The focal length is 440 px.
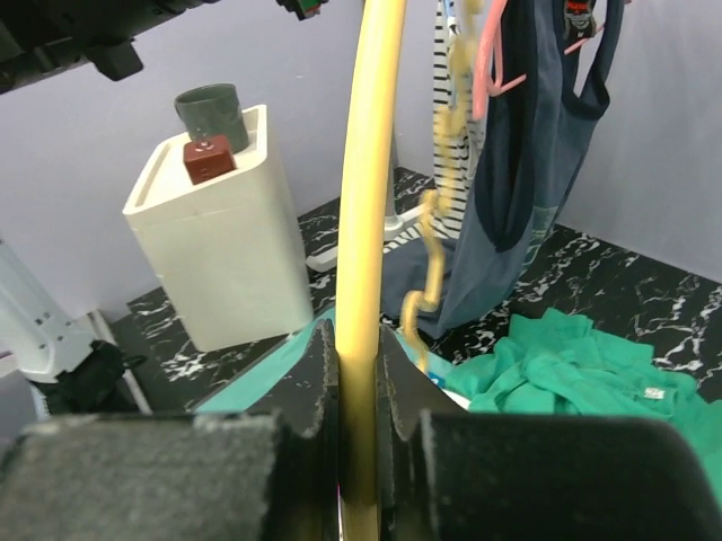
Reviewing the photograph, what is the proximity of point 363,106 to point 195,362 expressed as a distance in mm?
654

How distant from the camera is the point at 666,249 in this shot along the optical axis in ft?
2.30

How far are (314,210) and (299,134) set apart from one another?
6.69 inches

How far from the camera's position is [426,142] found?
3.356 ft

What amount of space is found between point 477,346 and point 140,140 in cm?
65.0

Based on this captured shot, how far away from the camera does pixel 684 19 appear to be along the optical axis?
1.787ft

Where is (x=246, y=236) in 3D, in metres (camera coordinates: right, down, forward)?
(-0.158, -0.052, 0.588)

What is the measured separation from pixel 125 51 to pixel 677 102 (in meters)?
0.67

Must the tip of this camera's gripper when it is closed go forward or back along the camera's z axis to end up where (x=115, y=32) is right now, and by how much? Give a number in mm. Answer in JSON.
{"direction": "forward", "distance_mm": 64}

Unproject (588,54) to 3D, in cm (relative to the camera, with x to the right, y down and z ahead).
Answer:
(32.5, -32.3, 63.8)

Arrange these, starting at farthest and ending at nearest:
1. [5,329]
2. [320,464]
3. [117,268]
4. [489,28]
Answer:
[117,268] → [5,329] → [489,28] → [320,464]

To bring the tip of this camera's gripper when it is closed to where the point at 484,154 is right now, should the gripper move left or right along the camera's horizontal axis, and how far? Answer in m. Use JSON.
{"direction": "right", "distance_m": 0.121}

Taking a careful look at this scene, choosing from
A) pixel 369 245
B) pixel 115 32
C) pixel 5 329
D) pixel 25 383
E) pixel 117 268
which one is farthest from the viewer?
pixel 117 268

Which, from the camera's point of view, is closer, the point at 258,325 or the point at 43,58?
the point at 43,58

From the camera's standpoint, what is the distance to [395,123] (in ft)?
3.50

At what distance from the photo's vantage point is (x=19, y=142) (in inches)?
25.58

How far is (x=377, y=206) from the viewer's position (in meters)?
0.10

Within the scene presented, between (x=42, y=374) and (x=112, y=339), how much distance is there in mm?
283

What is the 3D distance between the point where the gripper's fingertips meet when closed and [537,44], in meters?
0.35

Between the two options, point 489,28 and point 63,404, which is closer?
point 489,28

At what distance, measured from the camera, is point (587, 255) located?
752 mm

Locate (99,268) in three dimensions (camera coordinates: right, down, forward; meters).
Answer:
(-0.483, -0.012, 0.796)

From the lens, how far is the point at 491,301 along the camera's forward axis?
534mm

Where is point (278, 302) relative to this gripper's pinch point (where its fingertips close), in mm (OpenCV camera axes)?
(-129, 22, 515)

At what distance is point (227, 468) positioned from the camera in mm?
34

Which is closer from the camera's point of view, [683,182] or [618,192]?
[683,182]

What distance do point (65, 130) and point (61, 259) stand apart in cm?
22.0
